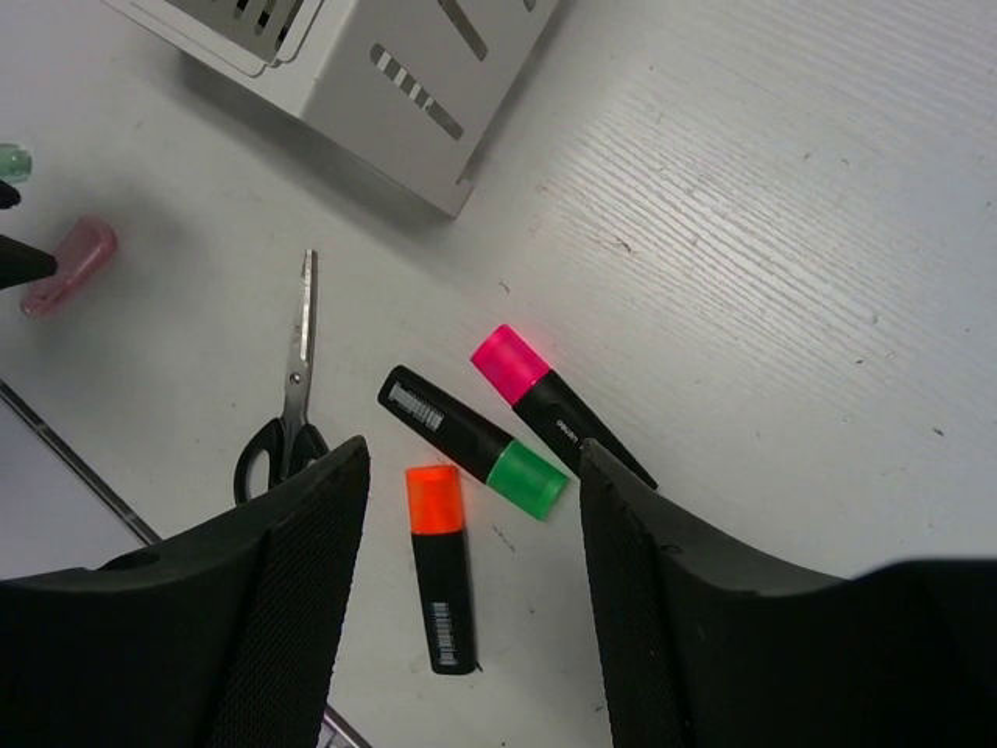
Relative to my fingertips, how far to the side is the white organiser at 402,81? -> To line the gripper up with the white organiser at 402,81, it needs to move 1.2 inches left.
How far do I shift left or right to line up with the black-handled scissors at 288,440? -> Laterally, the black-handled scissors at 288,440 lies away from the gripper tips by 4.4 inches left.
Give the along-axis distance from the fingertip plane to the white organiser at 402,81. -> Along the gripper's pointing direction, the white organiser at 402,81 lies ahead of the fingertips by 5.7 inches.
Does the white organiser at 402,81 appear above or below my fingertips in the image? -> In the image, the white organiser at 402,81 is above the fingertips.
